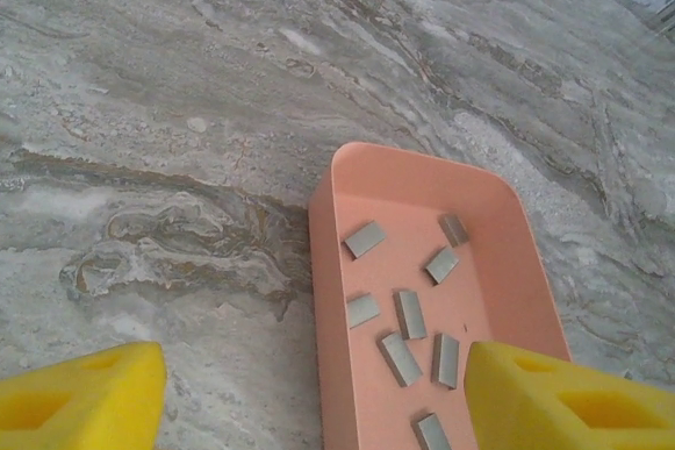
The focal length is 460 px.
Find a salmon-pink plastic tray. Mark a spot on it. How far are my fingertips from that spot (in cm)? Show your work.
Where the fingertips would meet: at (315, 367), depth ≈ 9.3 cm
Salmon-pink plastic tray: at (495, 297), depth ≈ 27.5 cm
Ahead = object depth - fingertip depth = 27.5 - 9.3 = 18.2 cm
Right of the fingertips ≈ 11.2 cm
Down from the fingertips ≈ 2.6 cm
Total distance = √(ahead² + right² + down²) = √(18.2² + 11.2² + 2.6²) = 21.5 cm
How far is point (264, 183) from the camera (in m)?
0.257
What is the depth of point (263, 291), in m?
0.227
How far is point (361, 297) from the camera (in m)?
0.240
